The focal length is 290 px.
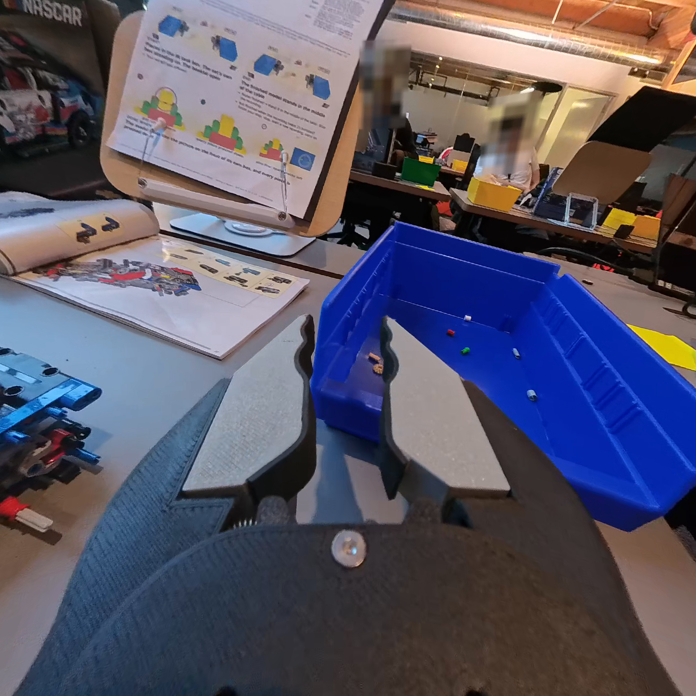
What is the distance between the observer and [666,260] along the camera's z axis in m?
0.458

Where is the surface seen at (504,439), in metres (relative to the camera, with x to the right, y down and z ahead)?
(0.040, 0.023, 0.074)

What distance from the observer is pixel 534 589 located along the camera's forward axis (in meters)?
0.045

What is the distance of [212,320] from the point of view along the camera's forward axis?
30.0 centimetres

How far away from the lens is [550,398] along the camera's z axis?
10.71 inches

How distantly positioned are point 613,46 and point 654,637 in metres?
7.918

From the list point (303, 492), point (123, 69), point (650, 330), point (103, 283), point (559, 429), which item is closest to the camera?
point (303, 492)

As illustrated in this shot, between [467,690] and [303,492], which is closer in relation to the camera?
[467,690]

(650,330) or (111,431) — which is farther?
(650,330)

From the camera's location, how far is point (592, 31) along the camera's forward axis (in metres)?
4.755

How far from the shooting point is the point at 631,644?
0.141 feet

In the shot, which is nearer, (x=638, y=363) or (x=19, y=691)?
(x=19, y=691)

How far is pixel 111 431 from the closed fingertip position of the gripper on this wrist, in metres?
0.168

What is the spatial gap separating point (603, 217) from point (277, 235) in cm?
204.9

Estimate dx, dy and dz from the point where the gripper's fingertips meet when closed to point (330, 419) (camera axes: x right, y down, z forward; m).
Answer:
(-0.011, 0.062, 0.041)

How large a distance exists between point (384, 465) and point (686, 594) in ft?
0.792

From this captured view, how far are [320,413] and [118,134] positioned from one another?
0.492m

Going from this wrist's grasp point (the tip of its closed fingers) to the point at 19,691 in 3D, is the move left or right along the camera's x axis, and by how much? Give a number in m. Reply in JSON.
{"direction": "left", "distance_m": 0.043}

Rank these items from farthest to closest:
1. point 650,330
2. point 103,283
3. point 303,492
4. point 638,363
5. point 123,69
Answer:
1. point 123,69
2. point 650,330
3. point 103,283
4. point 638,363
5. point 303,492

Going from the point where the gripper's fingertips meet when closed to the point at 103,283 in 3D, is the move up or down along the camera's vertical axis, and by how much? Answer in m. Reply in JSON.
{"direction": "up", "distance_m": 0.055}

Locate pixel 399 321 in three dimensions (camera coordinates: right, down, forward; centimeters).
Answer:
(6.6, -3.4, 37.5)

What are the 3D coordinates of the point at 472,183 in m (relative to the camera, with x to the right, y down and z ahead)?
(0.659, -0.866, 1.542)

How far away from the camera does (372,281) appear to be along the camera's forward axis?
284 mm

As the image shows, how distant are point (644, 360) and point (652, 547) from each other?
123 millimetres

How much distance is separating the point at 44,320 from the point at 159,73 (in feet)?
1.224

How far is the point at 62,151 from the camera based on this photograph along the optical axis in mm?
461

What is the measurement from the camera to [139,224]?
405 millimetres
